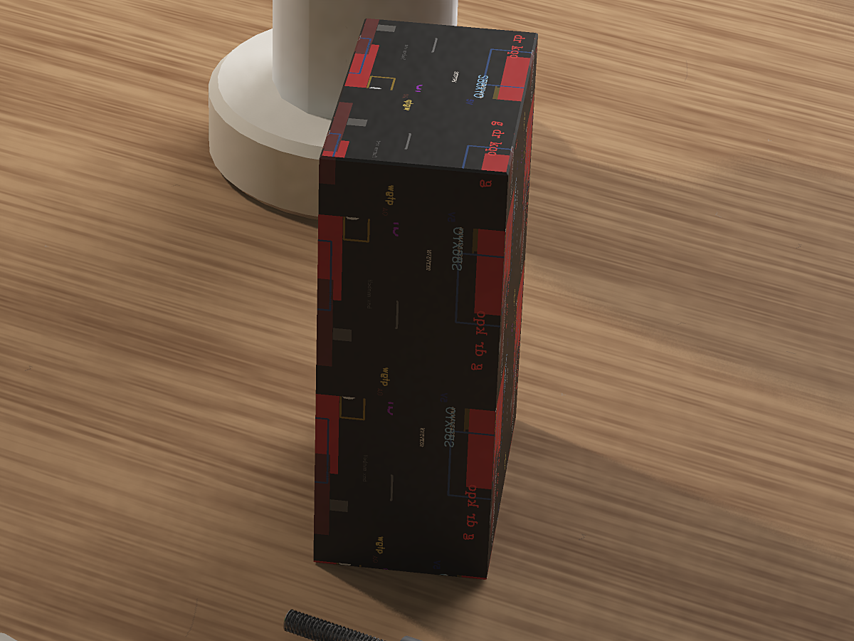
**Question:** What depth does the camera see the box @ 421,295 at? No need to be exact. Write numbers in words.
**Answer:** nine hundred sixty-one millimetres

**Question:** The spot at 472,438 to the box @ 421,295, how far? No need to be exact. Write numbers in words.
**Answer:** fifty-eight millimetres

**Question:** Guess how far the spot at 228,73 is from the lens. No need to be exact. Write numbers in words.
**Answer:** one thousand two hundred sixty millimetres

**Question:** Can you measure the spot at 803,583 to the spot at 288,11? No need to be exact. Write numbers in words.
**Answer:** three hundred forty-eight millimetres

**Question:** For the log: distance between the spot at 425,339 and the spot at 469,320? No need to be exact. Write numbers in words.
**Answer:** seventeen millimetres

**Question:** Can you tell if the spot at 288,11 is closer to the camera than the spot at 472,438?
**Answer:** no

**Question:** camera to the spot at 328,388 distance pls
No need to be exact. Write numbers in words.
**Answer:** nine hundred eighty-five millimetres

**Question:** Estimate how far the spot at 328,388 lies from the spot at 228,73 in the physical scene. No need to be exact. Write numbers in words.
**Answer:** three hundred eight millimetres

